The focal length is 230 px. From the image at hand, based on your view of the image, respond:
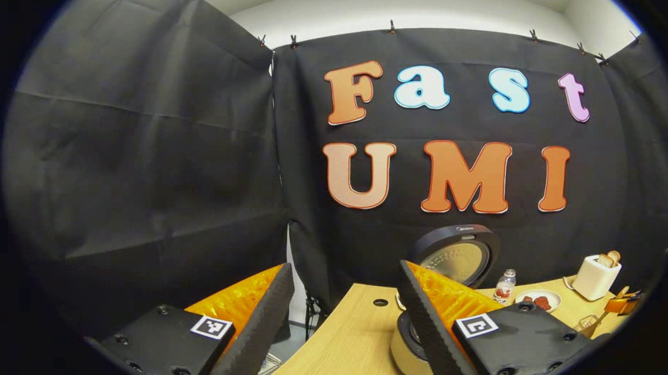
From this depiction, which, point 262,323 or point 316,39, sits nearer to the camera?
point 262,323

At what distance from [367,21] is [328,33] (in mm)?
220

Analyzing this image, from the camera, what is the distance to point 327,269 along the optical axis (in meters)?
1.11

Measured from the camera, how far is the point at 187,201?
0.56 metres

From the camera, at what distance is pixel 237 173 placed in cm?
77.8

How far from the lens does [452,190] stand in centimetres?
77.5

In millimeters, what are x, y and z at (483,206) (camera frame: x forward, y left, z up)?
(732, -562, -91)

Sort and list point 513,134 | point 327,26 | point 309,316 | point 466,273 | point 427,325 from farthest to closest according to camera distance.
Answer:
point 309,316 → point 327,26 → point 513,134 → point 466,273 → point 427,325

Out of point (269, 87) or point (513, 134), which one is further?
point (269, 87)

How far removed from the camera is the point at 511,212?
2.260 ft

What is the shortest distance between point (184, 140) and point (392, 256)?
2.954 feet

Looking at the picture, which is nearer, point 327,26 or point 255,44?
point 255,44

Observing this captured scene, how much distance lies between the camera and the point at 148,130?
16.85 inches

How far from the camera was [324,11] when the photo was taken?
3.052 feet

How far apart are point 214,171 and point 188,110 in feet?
0.78

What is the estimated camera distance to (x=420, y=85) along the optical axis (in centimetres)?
79.2

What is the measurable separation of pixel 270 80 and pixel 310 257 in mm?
1014

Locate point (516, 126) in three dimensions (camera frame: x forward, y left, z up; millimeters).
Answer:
(658, -712, 254)

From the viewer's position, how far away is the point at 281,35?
99.7cm

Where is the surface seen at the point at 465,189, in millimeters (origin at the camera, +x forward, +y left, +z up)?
(757, -487, -17)

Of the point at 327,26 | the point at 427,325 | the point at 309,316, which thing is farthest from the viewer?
the point at 309,316

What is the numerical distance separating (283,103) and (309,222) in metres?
0.65

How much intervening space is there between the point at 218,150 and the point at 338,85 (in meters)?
0.60
